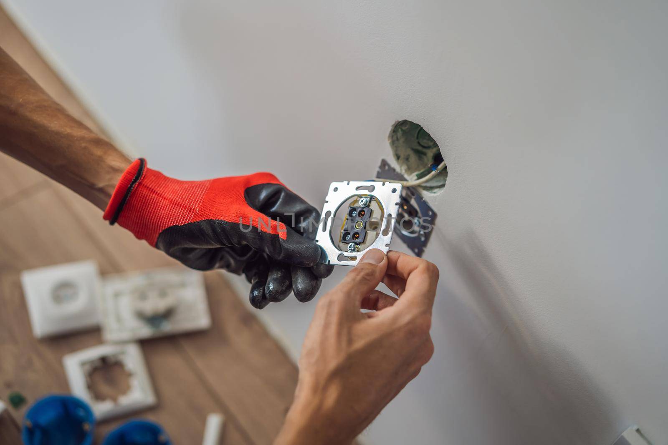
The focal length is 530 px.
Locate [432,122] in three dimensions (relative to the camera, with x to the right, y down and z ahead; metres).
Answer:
(0.11, -0.11, 0.57)

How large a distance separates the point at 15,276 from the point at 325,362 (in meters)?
1.07

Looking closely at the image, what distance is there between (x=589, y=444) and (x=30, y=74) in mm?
1634

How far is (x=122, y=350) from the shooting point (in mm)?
1209

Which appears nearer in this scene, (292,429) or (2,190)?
(292,429)

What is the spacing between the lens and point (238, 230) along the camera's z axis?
68 cm

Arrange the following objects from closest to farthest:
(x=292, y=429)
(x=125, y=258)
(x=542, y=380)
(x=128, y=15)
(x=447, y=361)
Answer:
1. (x=292, y=429)
2. (x=542, y=380)
3. (x=447, y=361)
4. (x=128, y=15)
5. (x=125, y=258)

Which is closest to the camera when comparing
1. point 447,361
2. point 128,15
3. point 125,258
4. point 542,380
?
point 542,380

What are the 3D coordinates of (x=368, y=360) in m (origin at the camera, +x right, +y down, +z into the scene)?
(0.03, 0.13, 0.50)

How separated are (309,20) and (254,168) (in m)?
0.36

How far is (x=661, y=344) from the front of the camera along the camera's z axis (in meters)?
0.46

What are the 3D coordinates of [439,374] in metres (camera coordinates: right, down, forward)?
(0.16, 0.23, 0.80)

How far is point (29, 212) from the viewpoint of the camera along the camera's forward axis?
135 cm

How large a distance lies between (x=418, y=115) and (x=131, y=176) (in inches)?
15.7

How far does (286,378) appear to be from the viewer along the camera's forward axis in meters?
1.24

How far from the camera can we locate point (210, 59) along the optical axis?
0.87 m

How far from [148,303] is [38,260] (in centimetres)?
30

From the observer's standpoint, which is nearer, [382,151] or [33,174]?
[382,151]

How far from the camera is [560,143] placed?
449 mm

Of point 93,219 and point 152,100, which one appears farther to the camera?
point 93,219

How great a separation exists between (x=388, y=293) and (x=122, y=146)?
95 centimetres

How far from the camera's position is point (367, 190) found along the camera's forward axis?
645 millimetres

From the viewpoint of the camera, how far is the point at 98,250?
133 centimetres
